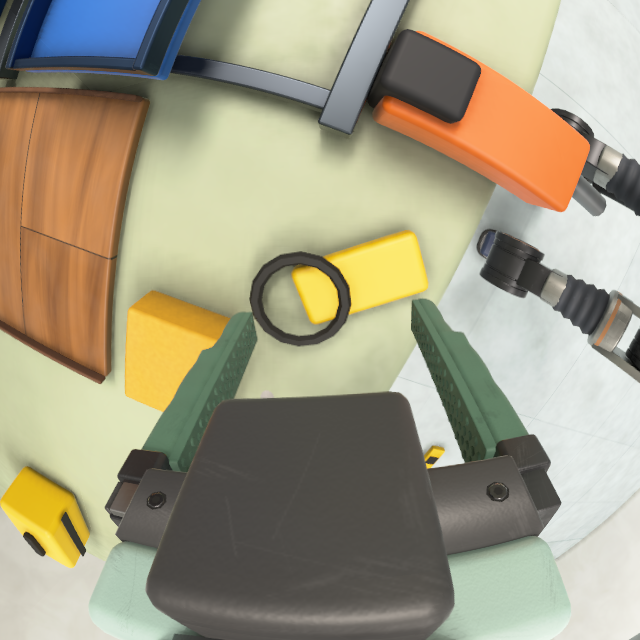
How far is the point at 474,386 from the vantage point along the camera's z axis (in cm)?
9.4

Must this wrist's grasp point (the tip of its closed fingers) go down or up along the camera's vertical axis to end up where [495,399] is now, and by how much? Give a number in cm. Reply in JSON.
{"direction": "down", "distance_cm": 2.4}

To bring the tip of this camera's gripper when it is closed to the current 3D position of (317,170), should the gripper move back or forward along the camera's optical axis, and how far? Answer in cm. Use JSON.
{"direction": "forward", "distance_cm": 5.9}

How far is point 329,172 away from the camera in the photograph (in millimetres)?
228

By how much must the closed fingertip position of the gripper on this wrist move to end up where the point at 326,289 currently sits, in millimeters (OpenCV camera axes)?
(-1, -23, 81)

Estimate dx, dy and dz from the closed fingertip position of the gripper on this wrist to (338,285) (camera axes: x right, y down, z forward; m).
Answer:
(0.007, -0.026, 0.075)

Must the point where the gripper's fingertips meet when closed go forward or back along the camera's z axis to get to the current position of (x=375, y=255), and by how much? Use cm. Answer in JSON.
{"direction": "forward", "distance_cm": 6.8}

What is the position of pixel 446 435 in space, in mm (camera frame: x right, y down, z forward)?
(557, 508, 1326)

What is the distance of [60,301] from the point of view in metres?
0.27

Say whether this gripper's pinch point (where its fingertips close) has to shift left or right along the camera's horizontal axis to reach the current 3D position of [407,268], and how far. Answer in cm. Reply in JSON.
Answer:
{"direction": "right", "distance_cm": 5.9}

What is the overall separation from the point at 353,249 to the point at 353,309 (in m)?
0.05

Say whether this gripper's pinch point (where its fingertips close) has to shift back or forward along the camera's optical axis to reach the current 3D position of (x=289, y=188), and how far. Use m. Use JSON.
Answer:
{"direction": "forward", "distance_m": 0.066}

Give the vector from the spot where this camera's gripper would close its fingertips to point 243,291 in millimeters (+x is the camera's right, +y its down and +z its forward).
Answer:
(-70, -24, 104)

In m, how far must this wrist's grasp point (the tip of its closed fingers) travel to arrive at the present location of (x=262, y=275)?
0.09

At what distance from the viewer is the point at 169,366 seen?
255 mm

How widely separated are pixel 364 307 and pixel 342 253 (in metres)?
0.05

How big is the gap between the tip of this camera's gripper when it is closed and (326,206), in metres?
0.11

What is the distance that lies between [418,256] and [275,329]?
125 mm

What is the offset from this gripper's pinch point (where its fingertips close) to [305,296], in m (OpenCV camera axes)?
(-0.017, -0.018, 0.085)

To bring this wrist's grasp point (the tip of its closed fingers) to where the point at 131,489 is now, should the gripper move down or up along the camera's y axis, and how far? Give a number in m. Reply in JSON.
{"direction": "down", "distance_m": 0.043}
